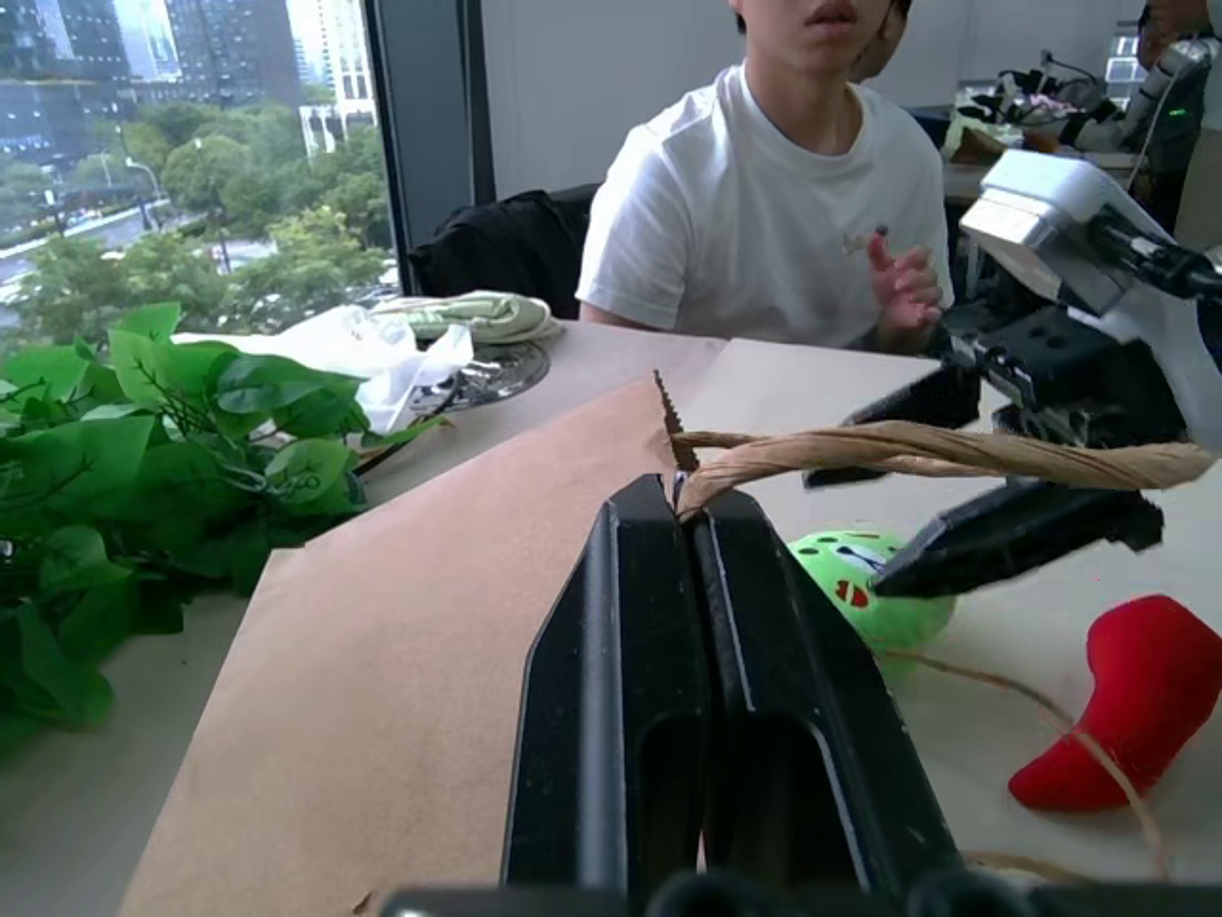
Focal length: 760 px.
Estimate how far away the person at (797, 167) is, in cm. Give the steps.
Real size ≈ 38.2 cm
Opposite edges: (620, 152), (941, 180)
Size in the image = √((941 - 620)² + (180 - 152)²) = 322 px
Distance from the camera = focal length × real size / size in the image = 760 × 38.2 / 322 = 90.2 cm
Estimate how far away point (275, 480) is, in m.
0.403
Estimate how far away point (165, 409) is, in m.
0.407
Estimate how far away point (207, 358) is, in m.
0.417
